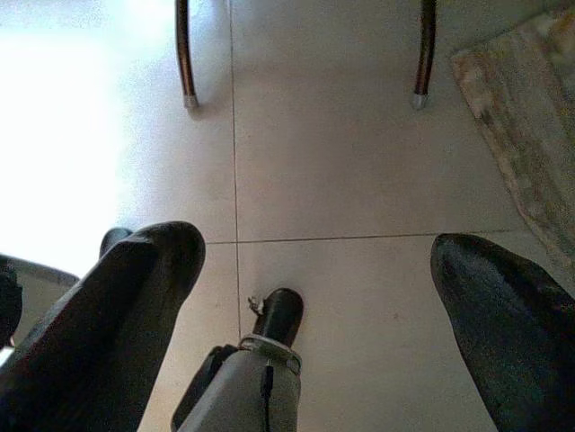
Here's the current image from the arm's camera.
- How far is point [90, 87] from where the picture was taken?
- It's roughly 26.1 in from the lens.
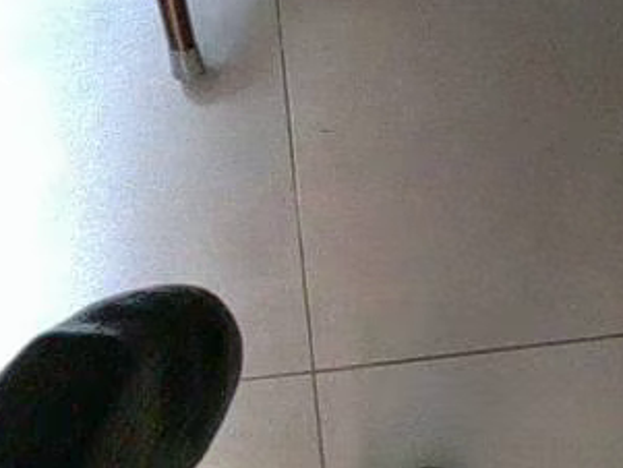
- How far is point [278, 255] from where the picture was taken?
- It's roughly 26.0 in from the lens.
